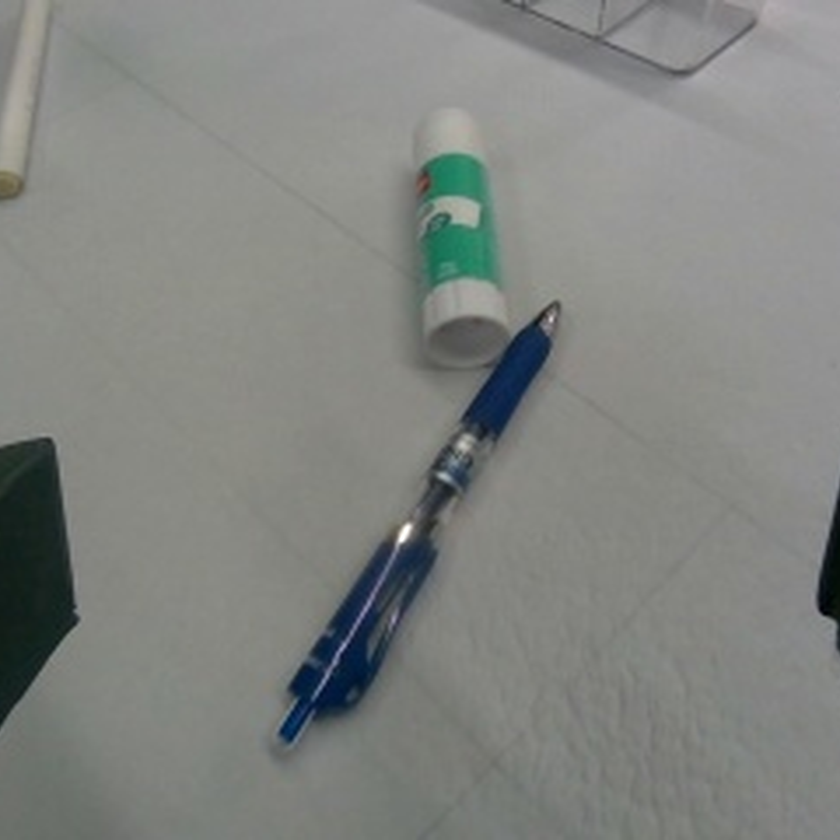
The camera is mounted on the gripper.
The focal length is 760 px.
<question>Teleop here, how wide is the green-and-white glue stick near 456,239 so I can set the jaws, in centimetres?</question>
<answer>2.4</answer>
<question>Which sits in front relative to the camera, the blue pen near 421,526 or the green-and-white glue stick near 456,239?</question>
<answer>blue pen</answer>
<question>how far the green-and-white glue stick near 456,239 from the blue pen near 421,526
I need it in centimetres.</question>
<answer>9.0</answer>
